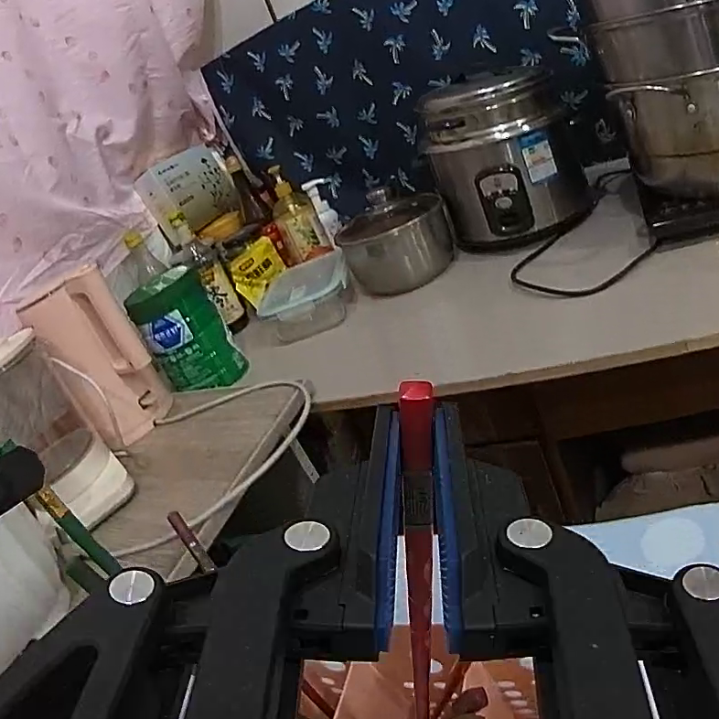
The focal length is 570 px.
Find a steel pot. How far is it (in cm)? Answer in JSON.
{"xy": [397, 246], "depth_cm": 87.0}
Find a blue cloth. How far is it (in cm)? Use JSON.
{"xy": [321, 93], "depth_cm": 114.2}
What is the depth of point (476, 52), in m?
1.006
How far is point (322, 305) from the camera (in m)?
0.853
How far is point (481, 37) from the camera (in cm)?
98.8
